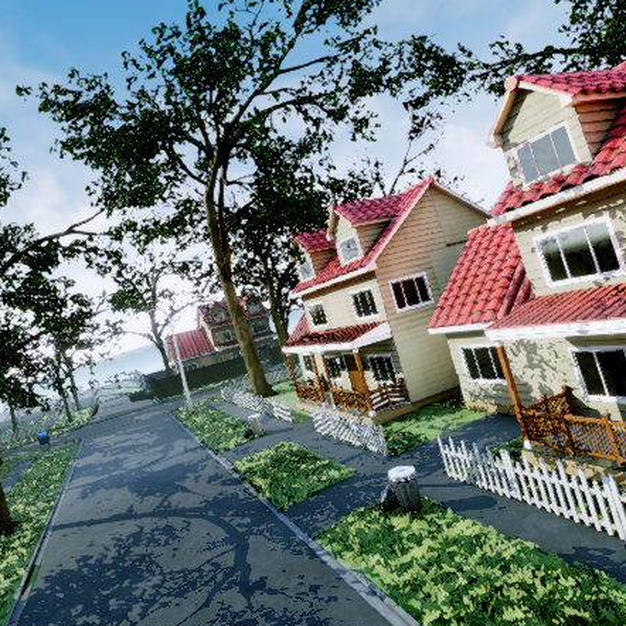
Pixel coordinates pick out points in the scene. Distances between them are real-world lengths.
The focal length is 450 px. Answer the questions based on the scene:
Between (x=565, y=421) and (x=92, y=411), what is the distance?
56136 mm

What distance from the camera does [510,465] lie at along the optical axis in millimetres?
10764

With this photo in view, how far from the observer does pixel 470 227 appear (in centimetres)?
2206

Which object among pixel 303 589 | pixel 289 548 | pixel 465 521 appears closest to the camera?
pixel 303 589

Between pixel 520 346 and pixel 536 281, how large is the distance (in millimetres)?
2940

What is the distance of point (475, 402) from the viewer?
17691 millimetres

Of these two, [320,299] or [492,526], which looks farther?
[320,299]

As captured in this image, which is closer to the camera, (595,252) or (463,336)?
(595,252)

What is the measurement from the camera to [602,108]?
11221 millimetres

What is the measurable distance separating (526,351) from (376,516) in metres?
7.24

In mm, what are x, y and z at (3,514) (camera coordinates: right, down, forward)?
(-11704, 7582, 16526)

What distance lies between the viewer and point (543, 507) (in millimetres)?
10383

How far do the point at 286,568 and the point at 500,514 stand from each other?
4707 mm

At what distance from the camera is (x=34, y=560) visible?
542 inches

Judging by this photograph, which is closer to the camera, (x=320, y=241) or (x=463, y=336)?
(x=463, y=336)

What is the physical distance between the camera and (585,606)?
7411mm

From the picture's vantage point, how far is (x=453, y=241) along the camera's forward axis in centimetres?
2154

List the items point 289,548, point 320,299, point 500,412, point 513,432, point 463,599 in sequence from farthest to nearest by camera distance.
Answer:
point 320,299, point 500,412, point 513,432, point 289,548, point 463,599

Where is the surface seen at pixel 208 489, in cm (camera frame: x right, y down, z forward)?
(-384, 631, 1658)

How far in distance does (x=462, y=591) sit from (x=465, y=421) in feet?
29.7

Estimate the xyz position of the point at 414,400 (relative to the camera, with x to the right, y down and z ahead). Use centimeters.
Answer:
(407, 353, 1970)

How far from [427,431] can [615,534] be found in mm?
7864

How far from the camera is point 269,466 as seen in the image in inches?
672
